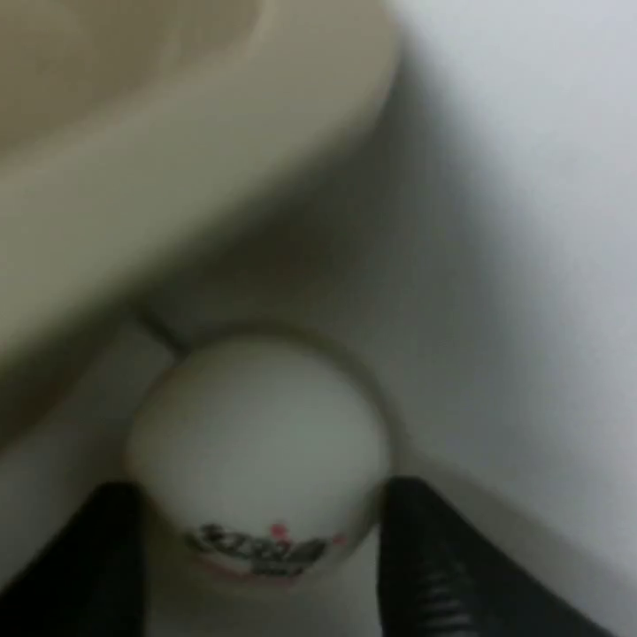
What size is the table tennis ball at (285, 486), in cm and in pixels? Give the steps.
True size ~ 3.5 cm
Opposite edges: (197, 350), (335, 564)
Size in the image = sqrt((335 - 197)**2 + (564 - 350)**2) = 255 px
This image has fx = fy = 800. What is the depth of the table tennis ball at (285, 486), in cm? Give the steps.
Distance = focal length * true size / size in the image = 800 * 3.5 / 255 = 11.0 cm
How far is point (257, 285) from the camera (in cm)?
13.5
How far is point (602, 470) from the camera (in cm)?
11.3
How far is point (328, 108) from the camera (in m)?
0.070
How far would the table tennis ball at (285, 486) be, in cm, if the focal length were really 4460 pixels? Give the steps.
Distance = focal length * true size / size in the image = 4460 * 3.5 / 255 = 61.2 cm
